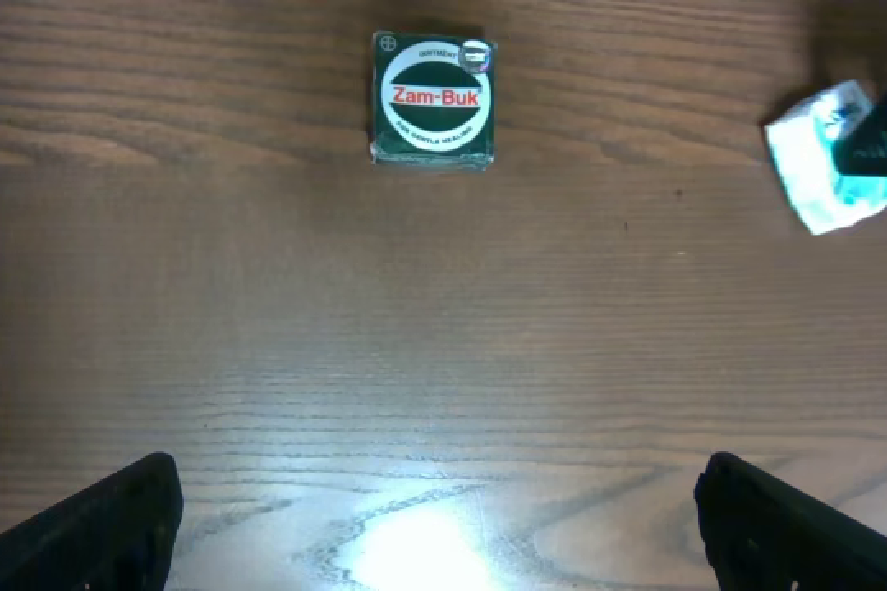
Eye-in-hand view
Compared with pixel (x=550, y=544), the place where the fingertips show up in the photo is higher.
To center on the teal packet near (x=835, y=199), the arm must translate right.
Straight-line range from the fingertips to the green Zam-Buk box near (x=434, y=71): 229 mm.
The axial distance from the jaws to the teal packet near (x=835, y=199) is 228 mm.
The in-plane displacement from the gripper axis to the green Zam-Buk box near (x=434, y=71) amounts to 1 mm left and 56 mm up.
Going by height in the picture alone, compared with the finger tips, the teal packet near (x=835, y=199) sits higher.
